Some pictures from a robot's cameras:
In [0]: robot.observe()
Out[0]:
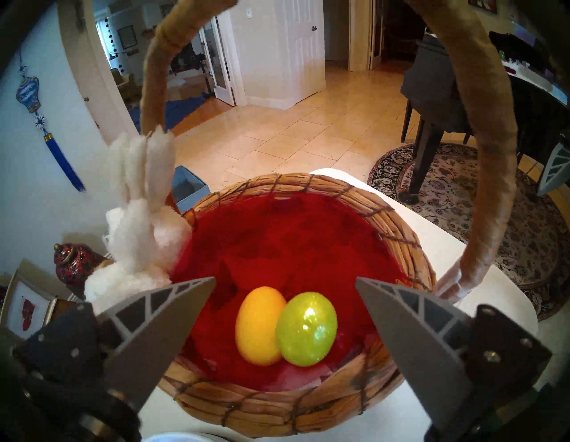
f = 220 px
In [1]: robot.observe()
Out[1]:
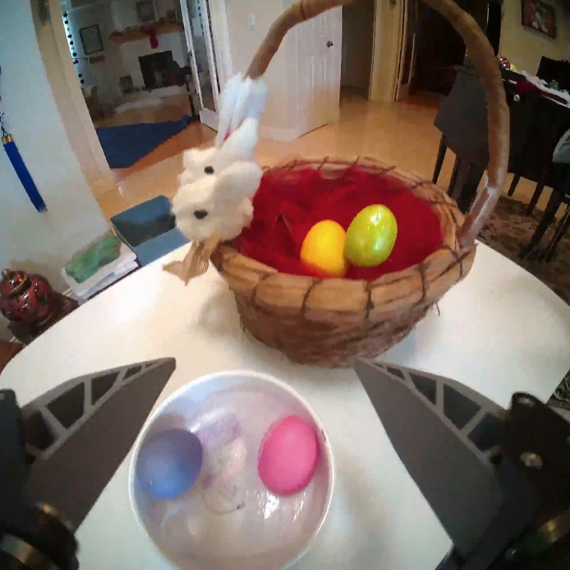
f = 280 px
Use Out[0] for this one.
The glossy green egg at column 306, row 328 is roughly 3.4 centimeters across.
